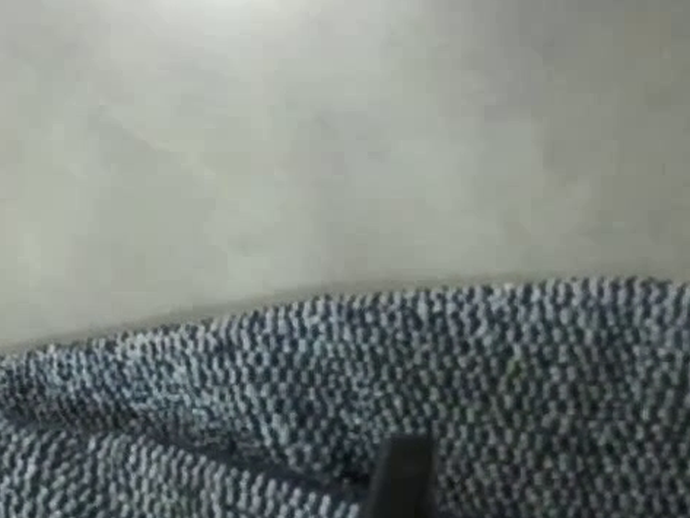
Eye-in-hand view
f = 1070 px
the surface at x=528, y=378 camera depth (meters):
0.193
distance from camera to the surface at x=541, y=337 (meters):
0.192
measured depth of the surface at x=2, y=486 (meters):
0.228
sensor-to-surface at x=445, y=38 distance (meters):
0.226
